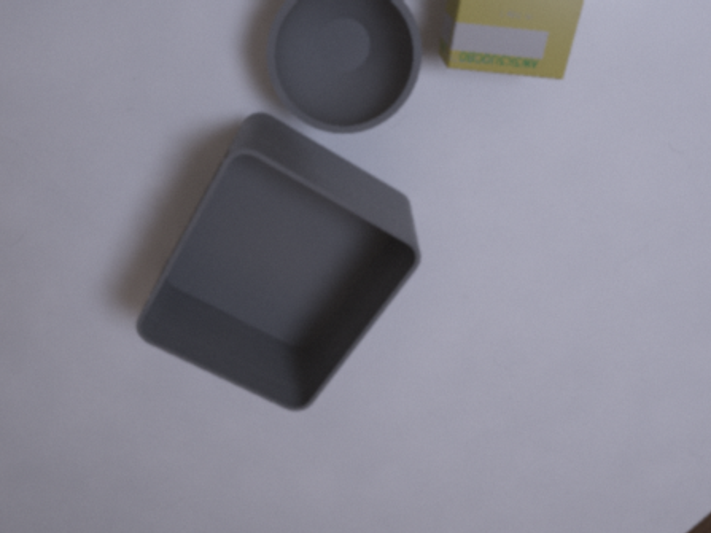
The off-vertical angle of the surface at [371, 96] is 34°.
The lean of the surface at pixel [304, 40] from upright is 46°.
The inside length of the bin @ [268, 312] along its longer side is 13.9 cm.
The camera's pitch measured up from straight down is 28°.
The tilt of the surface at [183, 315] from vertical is 0°.
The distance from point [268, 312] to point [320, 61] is 18.0 cm.
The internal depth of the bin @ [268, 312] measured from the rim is 6.7 cm.
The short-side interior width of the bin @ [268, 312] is 11.8 cm.
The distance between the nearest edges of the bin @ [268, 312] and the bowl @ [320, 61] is 1.7 cm.
